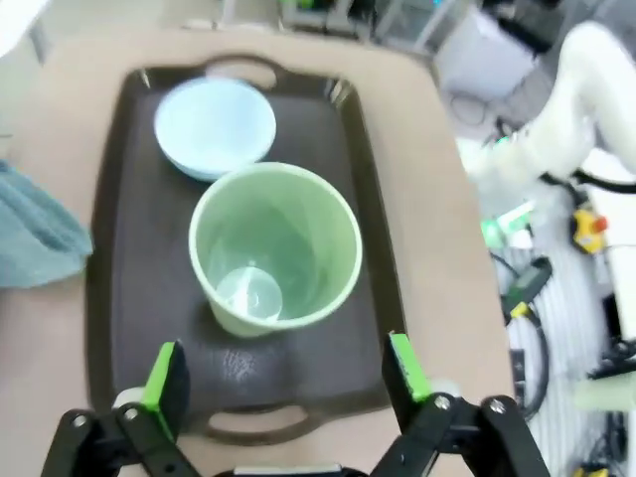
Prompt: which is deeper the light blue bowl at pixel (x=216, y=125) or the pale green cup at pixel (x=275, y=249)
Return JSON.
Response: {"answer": "light blue bowl"}

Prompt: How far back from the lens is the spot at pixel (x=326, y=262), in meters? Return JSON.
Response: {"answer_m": 0.237}

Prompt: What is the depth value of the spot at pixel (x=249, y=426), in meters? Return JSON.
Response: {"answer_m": 0.287}

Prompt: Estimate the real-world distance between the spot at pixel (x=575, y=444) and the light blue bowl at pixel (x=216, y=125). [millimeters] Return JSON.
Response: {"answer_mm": 866}

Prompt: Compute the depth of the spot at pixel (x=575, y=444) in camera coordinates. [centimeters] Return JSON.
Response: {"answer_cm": 52.3}

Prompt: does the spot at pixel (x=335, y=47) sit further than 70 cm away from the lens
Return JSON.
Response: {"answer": false}

